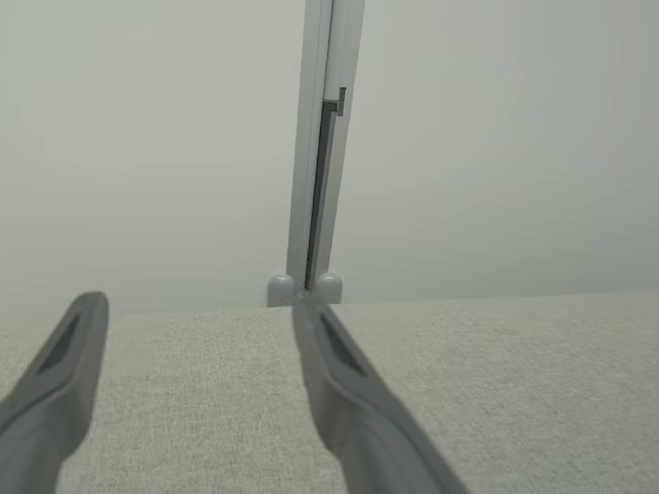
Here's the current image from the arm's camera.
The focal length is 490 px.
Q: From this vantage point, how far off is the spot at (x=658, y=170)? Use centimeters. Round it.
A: It's 79 centimeters away.
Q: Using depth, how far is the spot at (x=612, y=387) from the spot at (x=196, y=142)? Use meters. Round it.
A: That's roughly 0.49 meters.
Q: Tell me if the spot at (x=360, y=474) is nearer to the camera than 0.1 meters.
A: Yep.
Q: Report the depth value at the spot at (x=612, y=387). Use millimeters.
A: About 343 millimeters.
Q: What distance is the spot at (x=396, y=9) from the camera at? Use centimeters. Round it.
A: Roughly 61 centimeters.
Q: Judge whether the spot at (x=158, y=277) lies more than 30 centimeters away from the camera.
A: Yep.
